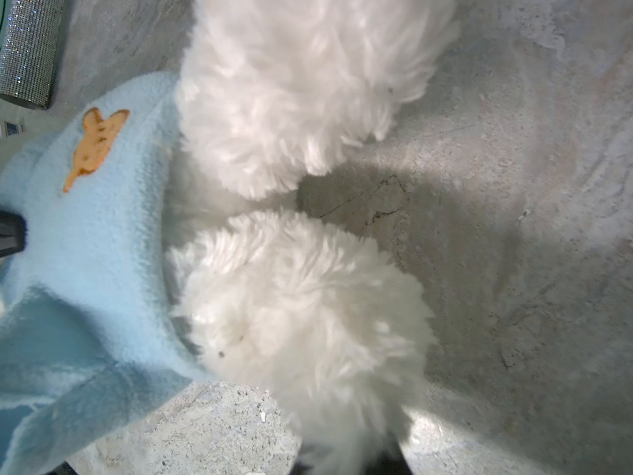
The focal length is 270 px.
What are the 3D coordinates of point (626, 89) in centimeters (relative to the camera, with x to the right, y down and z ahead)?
(13.1, -5.9, 9.6)

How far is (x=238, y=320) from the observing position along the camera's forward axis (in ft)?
0.265

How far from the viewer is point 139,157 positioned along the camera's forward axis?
0.101 metres

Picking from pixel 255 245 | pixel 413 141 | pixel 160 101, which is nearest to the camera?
pixel 255 245

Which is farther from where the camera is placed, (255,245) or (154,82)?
(154,82)

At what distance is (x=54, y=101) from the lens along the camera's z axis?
1.199 ft

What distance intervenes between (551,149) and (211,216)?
145 millimetres

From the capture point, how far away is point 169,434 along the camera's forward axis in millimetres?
206

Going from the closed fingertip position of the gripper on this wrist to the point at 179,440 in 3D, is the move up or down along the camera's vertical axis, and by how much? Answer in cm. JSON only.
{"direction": "down", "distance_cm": 8.2}

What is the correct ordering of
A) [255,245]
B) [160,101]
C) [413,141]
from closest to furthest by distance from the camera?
[255,245], [160,101], [413,141]

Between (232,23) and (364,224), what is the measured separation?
0.335 ft

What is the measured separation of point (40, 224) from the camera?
0.418ft

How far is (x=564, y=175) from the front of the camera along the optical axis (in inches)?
4.12

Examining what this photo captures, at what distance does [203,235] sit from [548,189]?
0.142 meters

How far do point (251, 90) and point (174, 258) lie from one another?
0.057 metres

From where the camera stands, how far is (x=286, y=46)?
65mm

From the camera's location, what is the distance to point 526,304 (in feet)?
0.351

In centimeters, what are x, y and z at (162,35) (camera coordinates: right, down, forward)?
(-14.4, -17.9, 27.1)

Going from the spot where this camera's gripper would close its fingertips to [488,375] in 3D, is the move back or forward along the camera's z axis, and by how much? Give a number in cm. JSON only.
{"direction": "forward", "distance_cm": 1.7}

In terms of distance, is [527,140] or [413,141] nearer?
[527,140]

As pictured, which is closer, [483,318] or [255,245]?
[255,245]

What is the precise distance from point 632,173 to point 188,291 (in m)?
0.174

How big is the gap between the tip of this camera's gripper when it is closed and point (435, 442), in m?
0.065

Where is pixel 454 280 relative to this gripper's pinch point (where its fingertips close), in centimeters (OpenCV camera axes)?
(5.6, -3.0, 2.8)

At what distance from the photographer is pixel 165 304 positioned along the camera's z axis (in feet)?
0.304

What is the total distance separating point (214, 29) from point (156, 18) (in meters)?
0.284

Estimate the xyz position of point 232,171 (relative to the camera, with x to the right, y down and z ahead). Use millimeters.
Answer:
(-26, -20, 90)
